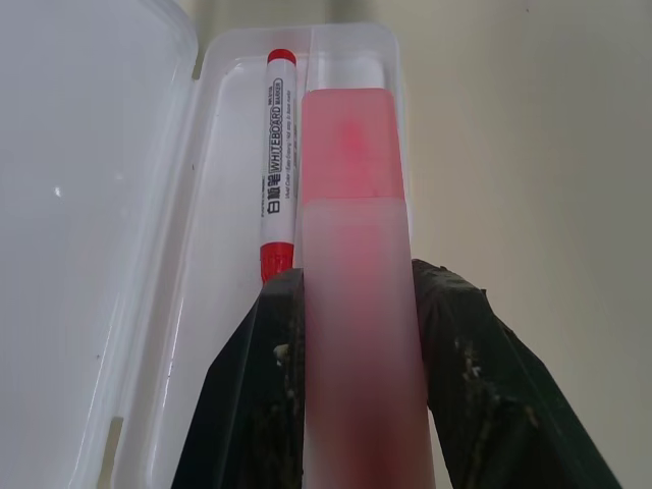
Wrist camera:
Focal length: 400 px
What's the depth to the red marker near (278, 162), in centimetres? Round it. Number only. 15
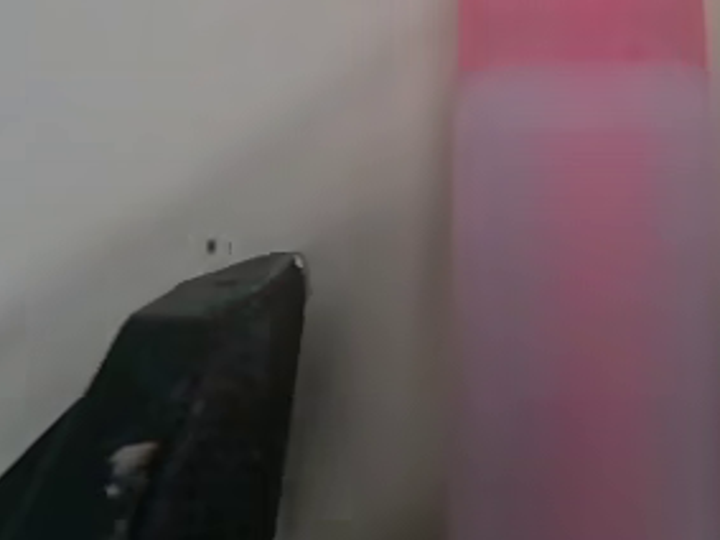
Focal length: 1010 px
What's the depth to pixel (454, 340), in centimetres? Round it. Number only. 9
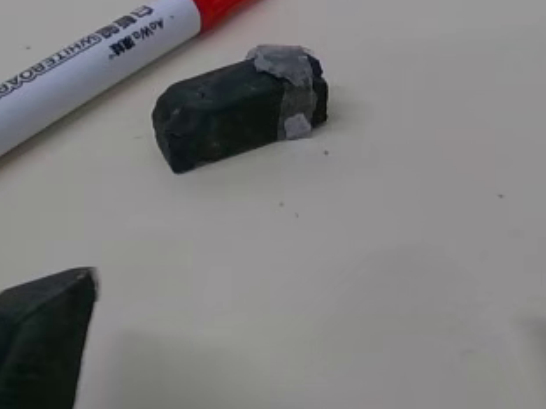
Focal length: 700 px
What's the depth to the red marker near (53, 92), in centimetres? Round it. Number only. 15
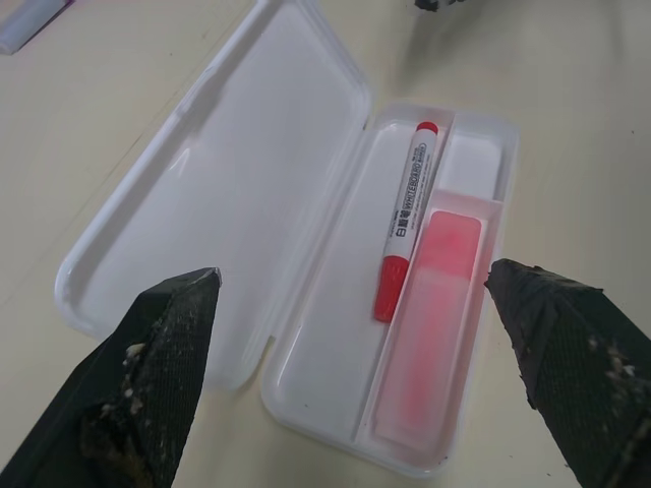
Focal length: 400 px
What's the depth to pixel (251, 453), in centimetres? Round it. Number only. 18
